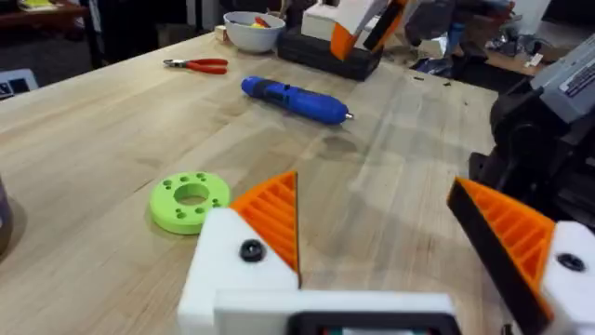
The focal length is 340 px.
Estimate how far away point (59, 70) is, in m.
2.676
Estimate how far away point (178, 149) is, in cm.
48.2
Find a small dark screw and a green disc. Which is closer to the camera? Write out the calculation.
Small dark screw: pixel (253, 249), depth ≈ 13.1 cm
Green disc: pixel (178, 212), depth ≈ 35.9 cm
Compare the depths: 13.1 < 35.9
Closer: small dark screw
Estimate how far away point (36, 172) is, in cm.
40.7
